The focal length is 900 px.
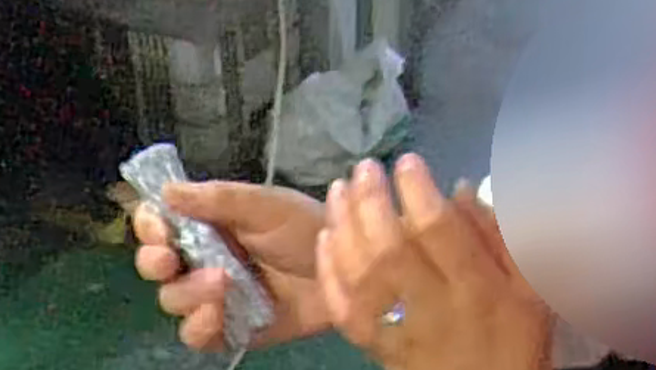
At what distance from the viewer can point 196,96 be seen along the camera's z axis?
1.49m

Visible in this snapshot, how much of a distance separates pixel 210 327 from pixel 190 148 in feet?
3.60

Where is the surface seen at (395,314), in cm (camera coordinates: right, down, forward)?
(3.1, 6.0, 41.6)

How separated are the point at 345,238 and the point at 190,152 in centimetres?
112.2

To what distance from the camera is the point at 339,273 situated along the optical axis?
0.42 metres

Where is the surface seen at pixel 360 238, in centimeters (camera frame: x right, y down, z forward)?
(1.5, 2.4, 41.3)

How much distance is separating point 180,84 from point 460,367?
3.728 ft

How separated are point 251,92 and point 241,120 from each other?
5.5 centimetres

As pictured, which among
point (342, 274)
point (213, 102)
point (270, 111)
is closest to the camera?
point (342, 274)

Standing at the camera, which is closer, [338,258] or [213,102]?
[338,258]

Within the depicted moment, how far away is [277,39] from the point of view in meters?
1.65

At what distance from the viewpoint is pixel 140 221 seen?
0.46 m

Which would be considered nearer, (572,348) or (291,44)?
(572,348)

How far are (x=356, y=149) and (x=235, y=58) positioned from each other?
0.860ft

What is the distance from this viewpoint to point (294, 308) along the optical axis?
1.545ft

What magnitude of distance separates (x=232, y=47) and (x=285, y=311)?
111.8 cm

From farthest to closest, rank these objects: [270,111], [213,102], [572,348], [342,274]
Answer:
[270,111] > [213,102] > [572,348] > [342,274]

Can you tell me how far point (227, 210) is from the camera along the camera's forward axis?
45.0 cm

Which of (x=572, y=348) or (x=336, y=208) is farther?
(x=572, y=348)

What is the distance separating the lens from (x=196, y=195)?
448 mm

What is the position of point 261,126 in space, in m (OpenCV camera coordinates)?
(-0.122, -0.109, 1.660)

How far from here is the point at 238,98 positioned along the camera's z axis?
62.48 inches

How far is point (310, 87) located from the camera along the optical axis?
64.96 inches
